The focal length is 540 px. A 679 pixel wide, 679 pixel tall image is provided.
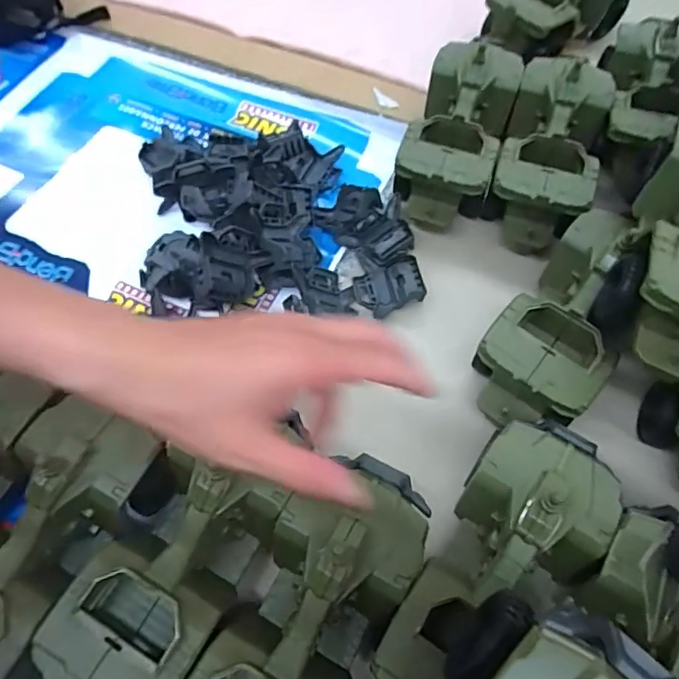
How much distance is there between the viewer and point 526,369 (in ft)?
1.135

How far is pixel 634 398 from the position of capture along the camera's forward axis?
0.409 m

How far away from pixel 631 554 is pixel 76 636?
0.297 m

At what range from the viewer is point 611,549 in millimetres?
296

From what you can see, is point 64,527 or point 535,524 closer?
point 535,524

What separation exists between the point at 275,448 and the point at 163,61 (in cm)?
54.6

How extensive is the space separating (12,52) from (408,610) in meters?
0.712

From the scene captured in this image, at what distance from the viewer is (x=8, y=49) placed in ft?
2.054

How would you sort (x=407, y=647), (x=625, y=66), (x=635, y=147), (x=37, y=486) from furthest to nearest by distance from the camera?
(x=625, y=66) → (x=635, y=147) → (x=37, y=486) → (x=407, y=647)

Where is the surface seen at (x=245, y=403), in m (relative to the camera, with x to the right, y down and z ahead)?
(-0.040, 0.027, 0.230)

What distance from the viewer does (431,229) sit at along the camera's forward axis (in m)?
0.469

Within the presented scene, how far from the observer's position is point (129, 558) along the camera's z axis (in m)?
0.300

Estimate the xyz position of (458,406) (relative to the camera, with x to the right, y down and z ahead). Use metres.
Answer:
(0.089, 0.050, 0.404)

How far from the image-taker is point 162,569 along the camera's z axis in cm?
29.7

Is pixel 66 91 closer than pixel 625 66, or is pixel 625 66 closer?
pixel 625 66

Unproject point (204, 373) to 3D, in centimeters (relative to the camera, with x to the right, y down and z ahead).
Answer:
(-5.6, 1.4, 22.7)

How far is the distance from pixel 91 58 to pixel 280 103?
0.237 meters

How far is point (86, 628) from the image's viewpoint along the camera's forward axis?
280 millimetres

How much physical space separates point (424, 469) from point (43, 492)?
0.814 feet

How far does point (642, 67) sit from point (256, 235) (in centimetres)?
40.4

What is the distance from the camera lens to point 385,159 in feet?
1.707

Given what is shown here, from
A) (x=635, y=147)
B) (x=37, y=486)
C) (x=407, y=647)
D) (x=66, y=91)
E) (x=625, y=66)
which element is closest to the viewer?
(x=407, y=647)
